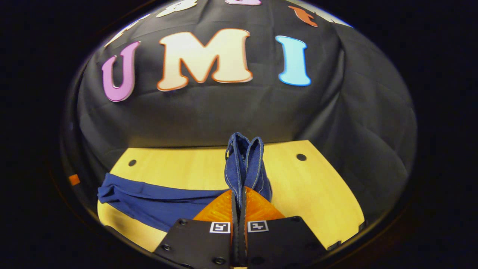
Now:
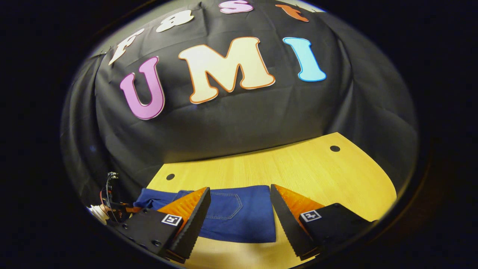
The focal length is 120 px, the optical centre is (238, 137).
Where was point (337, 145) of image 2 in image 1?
[304, 154]
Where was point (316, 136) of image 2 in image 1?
[284, 141]
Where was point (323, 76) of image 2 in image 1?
[307, 82]
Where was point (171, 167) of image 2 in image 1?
[134, 152]
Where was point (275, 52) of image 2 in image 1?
[262, 49]
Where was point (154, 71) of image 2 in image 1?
[132, 55]
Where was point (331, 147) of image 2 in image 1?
[297, 155]
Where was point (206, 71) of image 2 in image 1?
[180, 59]
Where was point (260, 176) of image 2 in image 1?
[218, 174]
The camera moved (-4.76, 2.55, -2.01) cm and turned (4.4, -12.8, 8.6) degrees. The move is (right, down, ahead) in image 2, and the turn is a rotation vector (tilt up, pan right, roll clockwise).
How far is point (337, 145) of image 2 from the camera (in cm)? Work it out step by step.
Match in image 1: (304, 154)
Lens distortion: too large to triangulate
Depth by eye ≈ 49.6 cm
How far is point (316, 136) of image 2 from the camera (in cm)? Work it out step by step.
Match in image 1: (284, 141)
Lens distortion: too large to triangulate
Depth by eye ≈ 60.2 cm
